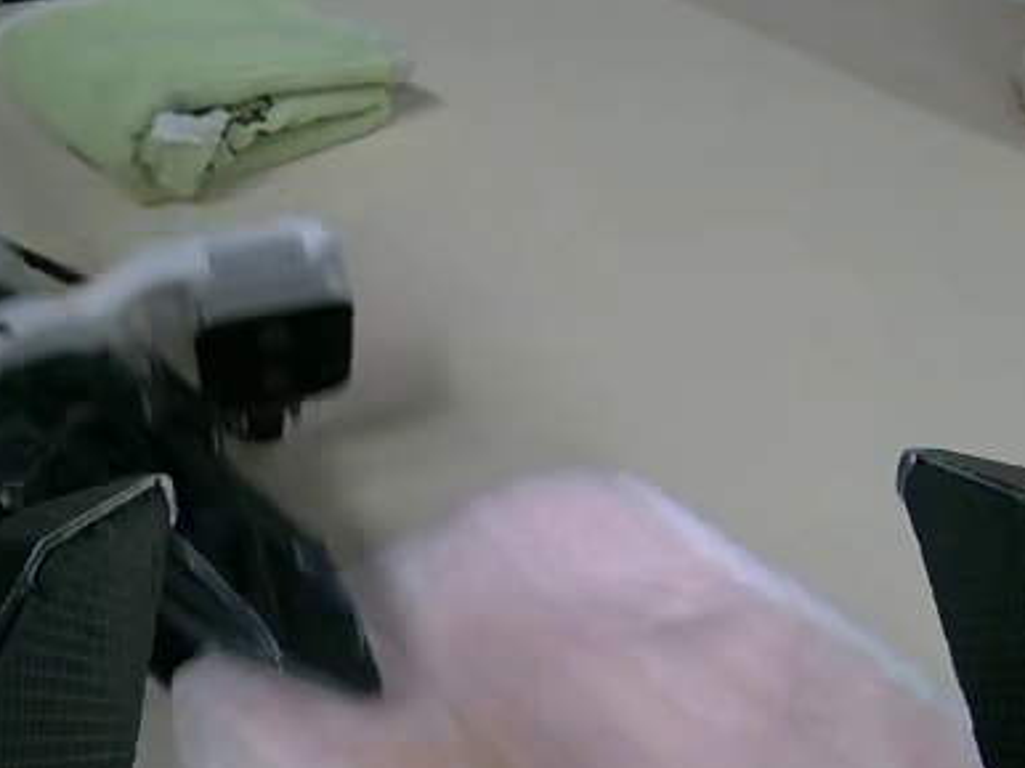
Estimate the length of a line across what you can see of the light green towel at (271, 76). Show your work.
Physical span ≈ 16.2 cm
Endpoints: (33, 111), (404, 58)
Apparent span = √((404 − 33)² + (111 − 58)²) = 375 px
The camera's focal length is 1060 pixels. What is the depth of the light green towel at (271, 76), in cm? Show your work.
Distance = focal length × physical span ÷ apparent span = 1060 × 16.2 ÷ 375 = 45.8 cm
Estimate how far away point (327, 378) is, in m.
0.256
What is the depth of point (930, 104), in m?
0.533
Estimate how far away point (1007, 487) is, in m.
0.085
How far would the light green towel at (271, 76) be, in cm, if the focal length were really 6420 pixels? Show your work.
Distance = focal length × physical span ÷ apparent span = 6420 × 16.2 ÷ 375 = 277.3 cm
